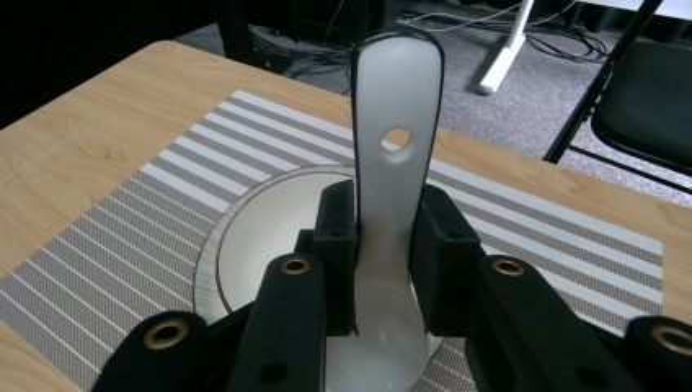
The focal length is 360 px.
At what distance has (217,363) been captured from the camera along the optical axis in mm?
63

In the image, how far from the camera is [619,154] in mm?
1145

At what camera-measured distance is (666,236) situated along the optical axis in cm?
28.8

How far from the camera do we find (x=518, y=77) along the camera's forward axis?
144.2cm

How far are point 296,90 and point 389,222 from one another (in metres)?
0.368

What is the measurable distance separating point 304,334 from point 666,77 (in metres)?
0.935

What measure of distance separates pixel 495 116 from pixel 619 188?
105.9cm

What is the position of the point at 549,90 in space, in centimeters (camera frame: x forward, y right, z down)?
(138.4, 80.0, -41.2)

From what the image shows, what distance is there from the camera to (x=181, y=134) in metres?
0.382

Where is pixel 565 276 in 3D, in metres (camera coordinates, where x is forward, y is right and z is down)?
(0.268, 0.167, 0.062)

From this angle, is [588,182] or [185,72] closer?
[588,182]

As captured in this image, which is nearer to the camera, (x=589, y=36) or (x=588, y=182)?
(x=588, y=182)

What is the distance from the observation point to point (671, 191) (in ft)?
3.459

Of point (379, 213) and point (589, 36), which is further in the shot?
point (589, 36)

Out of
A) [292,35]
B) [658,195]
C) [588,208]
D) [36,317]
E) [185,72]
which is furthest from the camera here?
[292,35]

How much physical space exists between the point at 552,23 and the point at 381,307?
79.32 inches

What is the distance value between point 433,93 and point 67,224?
357 millimetres

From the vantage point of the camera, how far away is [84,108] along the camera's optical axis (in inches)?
16.41

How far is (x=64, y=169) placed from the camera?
0.355 m

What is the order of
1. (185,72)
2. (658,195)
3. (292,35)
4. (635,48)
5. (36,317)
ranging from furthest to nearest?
(292,35)
(658,195)
(635,48)
(185,72)
(36,317)

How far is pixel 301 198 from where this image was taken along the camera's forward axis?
243 millimetres

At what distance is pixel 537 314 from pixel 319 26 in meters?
1.640

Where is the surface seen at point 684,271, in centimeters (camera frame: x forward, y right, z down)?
(26.8, 25.8, 5.8)
